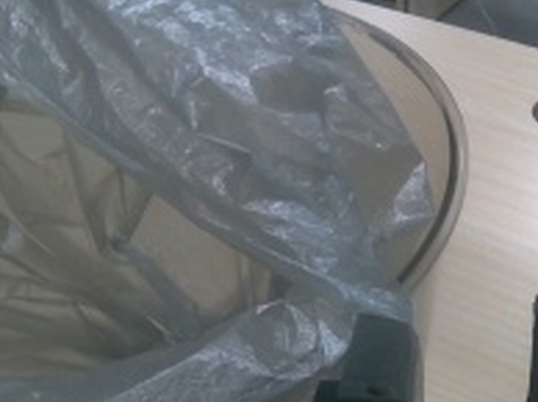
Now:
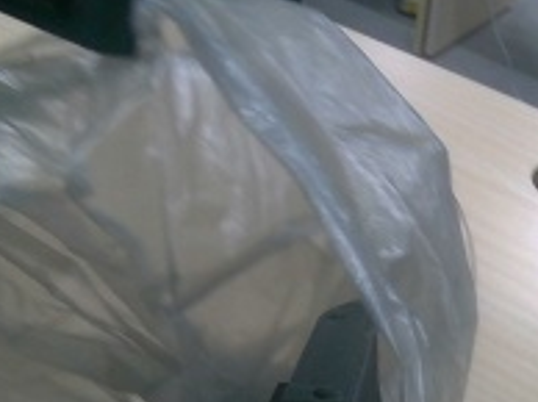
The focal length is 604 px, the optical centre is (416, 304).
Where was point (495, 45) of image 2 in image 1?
[478, 17]
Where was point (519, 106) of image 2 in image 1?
[512, 46]
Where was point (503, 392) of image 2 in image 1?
[530, 325]
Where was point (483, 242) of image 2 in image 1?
[491, 180]
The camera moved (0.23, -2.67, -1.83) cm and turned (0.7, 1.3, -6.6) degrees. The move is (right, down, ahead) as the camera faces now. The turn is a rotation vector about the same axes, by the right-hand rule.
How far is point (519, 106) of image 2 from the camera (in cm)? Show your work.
Match in image 1: (512, 46)
Lens distortion: small
With the camera's turn undone = (512, 46) rotated by (-0.7, -1.3, 6.6) degrees = (526, 67)
Shift in y = 67 - 106 = -39 px
Pixels from centre = 67 - 304 = -237 px
Depth = (focal length * move down - pixels from centre * move ahead) / shift = (604 * (-2.67) - (-237) * (-1.83)) / (-39) = (-1612.68 - 433.71) / (-39) = -2046.39 / (-39) = 52.5 cm
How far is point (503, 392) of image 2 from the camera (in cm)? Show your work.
Match in image 1: (530, 325)
Lens distortion: small
With the camera's turn undone = (530, 325) rotated by (-0.7, -1.3, 6.6) degrees = (512, 344)
Shift in y = 344 - 392 = -48 px
Pixels from centre = 344 - 304 = 40 px
Depth = (focal length * move down - pixels from centre * move ahead) / shift = (604 * (-2.67) - 40 * (-1.83)) / (-48) = (-1612.68 - (-73.2)) / (-48) = -1539.48 / (-48) = 32.1 cm
